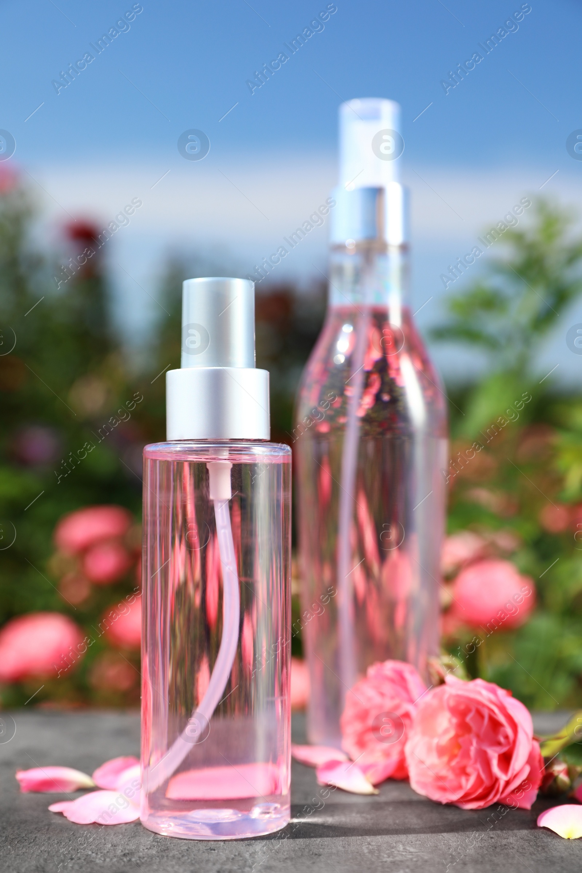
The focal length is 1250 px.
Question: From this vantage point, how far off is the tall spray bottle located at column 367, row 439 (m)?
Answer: Around 0.391 metres

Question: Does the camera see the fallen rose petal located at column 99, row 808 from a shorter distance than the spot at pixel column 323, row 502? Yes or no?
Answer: Yes

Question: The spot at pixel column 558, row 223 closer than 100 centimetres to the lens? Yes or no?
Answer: Yes

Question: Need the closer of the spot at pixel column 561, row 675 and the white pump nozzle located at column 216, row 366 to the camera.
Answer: The white pump nozzle located at column 216, row 366

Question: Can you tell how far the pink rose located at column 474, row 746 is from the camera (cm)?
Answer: Around 32.3 centimetres

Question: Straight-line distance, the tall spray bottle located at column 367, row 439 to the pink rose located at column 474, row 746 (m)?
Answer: Around 0.107 metres

